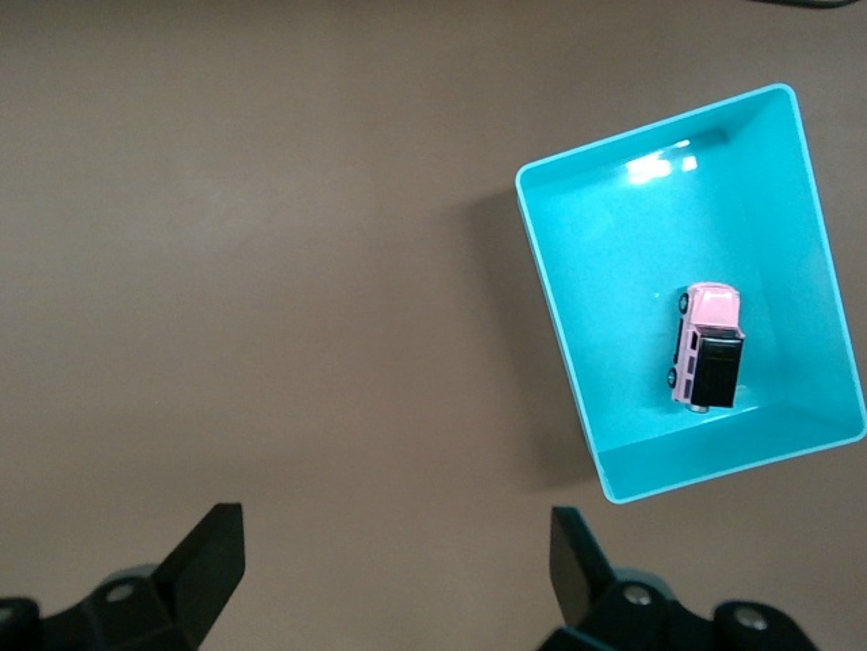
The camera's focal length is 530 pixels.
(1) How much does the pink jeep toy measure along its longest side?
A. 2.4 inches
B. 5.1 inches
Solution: B
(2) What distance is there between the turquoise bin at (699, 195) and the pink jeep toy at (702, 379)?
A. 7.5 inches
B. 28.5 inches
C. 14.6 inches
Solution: A
